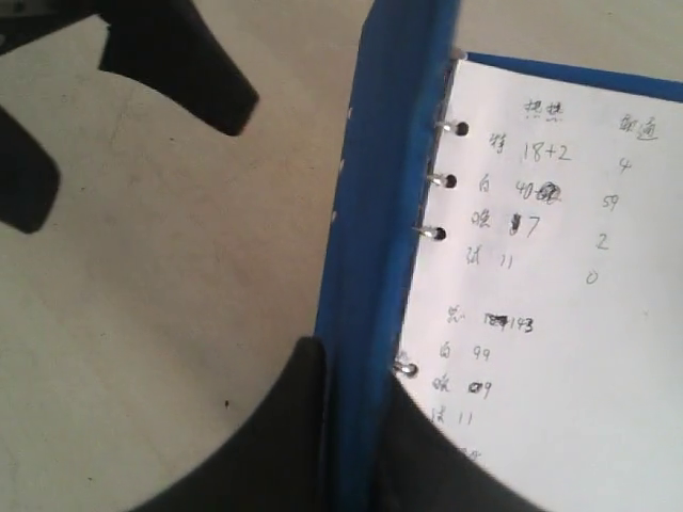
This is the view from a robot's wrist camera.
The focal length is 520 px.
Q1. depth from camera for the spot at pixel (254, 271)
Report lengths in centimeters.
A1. About 27.6 centimeters.

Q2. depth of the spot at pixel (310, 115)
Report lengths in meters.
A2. About 0.332 meters.

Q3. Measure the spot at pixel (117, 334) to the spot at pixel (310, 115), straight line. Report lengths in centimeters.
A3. About 16.9 centimeters.

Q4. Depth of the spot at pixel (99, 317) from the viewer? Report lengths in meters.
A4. About 0.264 meters.

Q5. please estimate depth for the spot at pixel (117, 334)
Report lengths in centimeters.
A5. About 25.9 centimeters.

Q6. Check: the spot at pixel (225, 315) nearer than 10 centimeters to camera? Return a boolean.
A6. False

